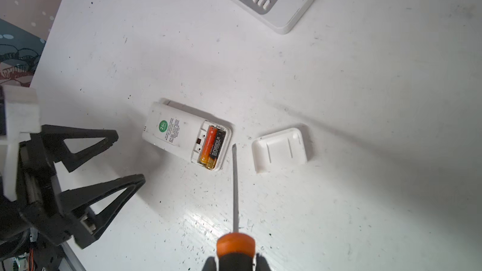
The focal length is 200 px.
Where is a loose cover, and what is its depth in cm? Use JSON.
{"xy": [279, 149], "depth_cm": 21.4}
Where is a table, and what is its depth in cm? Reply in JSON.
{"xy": [385, 99], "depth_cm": 18.3}
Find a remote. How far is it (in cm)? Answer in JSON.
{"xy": [177, 130], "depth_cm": 25.5}
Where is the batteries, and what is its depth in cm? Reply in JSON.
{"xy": [212, 147], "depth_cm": 23.8}
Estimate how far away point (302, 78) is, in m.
0.216
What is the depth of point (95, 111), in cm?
36.1
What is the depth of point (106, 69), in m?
0.362
